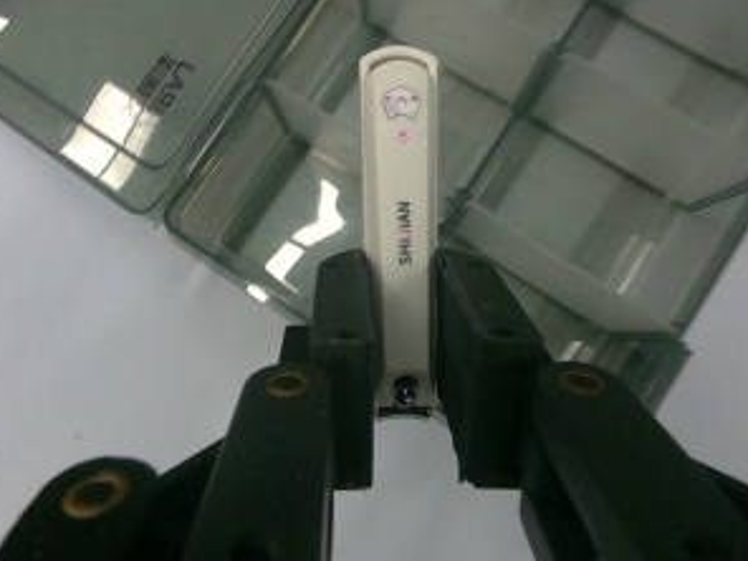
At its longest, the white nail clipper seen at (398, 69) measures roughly 6.3 centimeters.
